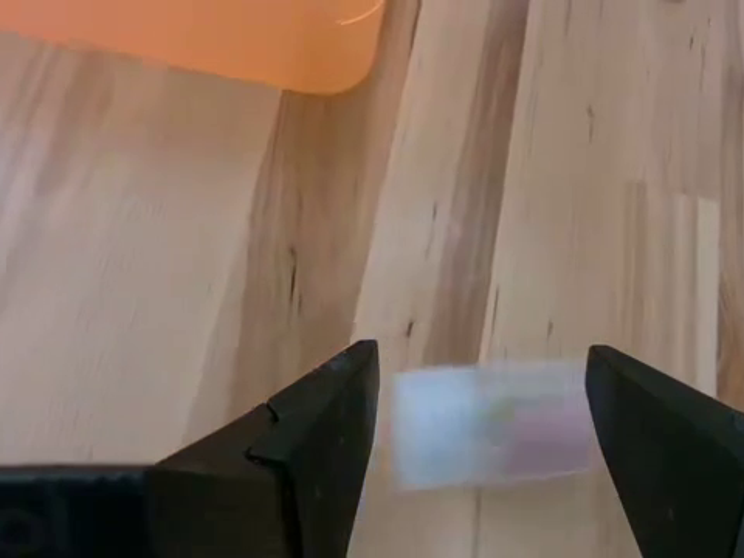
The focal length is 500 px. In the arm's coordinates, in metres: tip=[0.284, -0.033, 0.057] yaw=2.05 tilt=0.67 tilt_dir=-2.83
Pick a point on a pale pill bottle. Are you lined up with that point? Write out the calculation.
Pale pill bottle: at (490, 425)
Where the gripper would land if lowered vertically: (449, 398)
Gap right in the picture ≈ 0.014 m
Gap up in the picture ≈ -0.010 m
Picture right, in the arm's axes = (cos(yaw), sin(yaw)) = (cos(2.05), sin(2.05)) = (-0.461, 0.887)
Picture up, in the arm's axes = (-sin(yaw), cos(yaw)) = (-0.887, -0.461)
Move = gap right × picture right + gap up × picture up = 0.014 × (-0.461, 0.887) + (-0.010) × (-0.887, -0.461) = (0.002, 0.017) m
New position = tip + move = (0.284, -0.033) + (0.002, 0.017) = (0.286, -0.016) m
Distance to move = √(0.002² + 0.017²) = 0.017 m
Lined up (within 0.02 m)? 0.017 < 0.02, so yes
